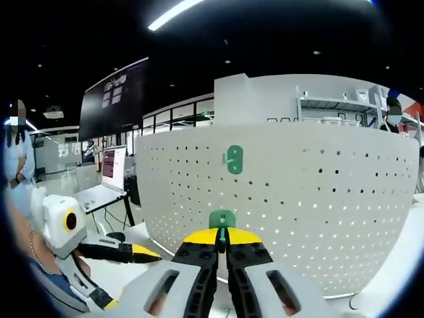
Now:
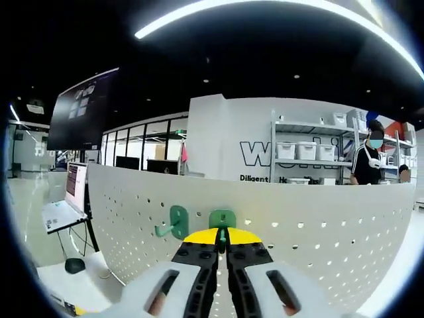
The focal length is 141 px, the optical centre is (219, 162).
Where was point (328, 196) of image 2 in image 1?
[337, 131]
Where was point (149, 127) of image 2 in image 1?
[175, 111]
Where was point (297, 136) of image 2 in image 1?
[322, 111]
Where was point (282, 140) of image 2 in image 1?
[308, 115]
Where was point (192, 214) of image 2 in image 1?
[245, 149]
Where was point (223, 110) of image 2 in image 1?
[247, 89]
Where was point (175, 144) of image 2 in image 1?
[203, 125]
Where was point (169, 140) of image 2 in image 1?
[197, 123]
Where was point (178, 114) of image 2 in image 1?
[204, 96]
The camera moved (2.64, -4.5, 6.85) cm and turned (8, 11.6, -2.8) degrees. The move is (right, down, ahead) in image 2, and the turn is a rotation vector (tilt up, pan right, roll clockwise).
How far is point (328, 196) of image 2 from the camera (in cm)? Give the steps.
In image 1: (337, 131)
Lens distortion: too large to triangulate
Depth ~ 10.0 cm
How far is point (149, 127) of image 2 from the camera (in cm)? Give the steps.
In image 1: (175, 111)
Lens distortion: too large to triangulate
Depth ~ 392.2 cm
